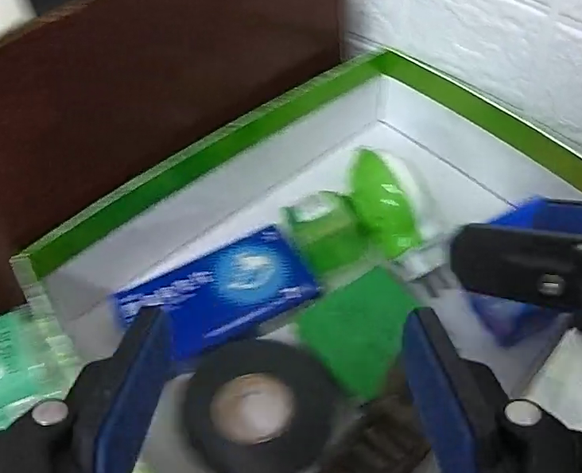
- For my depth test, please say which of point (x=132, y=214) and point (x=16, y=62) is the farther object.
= point (x=132, y=214)
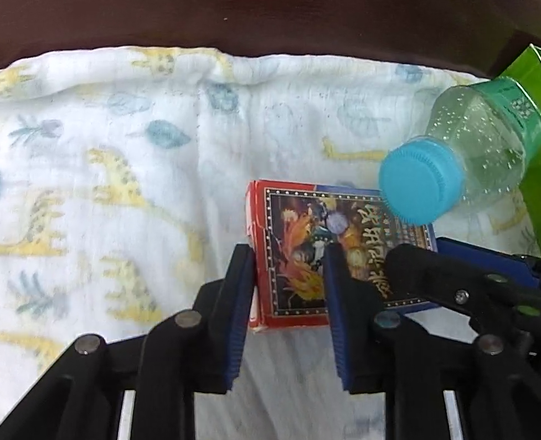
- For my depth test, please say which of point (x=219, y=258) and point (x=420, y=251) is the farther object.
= point (x=219, y=258)
